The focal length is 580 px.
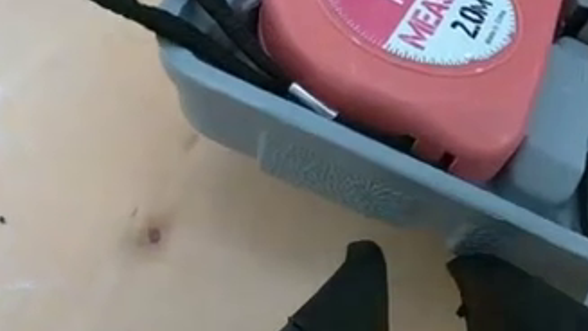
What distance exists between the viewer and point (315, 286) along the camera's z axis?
147 millimetres

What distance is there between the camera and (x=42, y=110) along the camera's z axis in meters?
0.162

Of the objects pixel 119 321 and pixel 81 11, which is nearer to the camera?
pixel 119 321

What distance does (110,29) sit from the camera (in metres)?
0.172

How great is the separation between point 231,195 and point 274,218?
0.013 meters

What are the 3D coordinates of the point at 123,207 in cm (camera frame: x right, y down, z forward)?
(-4.2, 1.1, 15.3)

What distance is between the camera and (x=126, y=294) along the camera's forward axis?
0.145m

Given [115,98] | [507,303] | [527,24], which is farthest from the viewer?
[115,98]

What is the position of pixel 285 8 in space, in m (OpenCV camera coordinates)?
(-0.001, -0.026, 0.096)

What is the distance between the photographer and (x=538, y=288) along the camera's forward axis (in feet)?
0.264

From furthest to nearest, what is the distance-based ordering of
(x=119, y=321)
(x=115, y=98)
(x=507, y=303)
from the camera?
(x=115, y=98) > (x=119, y=321) > (x=507, y=303)

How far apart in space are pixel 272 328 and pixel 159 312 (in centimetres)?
2.7

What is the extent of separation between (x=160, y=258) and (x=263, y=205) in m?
0.028

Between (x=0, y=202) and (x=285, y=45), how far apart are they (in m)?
0.093

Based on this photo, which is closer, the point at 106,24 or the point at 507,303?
the point at 507,303

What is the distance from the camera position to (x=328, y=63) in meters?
0.092

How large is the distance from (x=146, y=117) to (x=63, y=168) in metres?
0.024

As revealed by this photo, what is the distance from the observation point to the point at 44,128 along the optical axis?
160 millimetres

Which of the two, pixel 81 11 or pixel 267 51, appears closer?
pixel 267 51

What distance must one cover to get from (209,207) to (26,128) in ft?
0.167

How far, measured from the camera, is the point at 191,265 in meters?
0.148

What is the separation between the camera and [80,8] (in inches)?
6.85

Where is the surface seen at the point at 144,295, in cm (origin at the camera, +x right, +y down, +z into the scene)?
(-3.5, 3.1, 14.5)
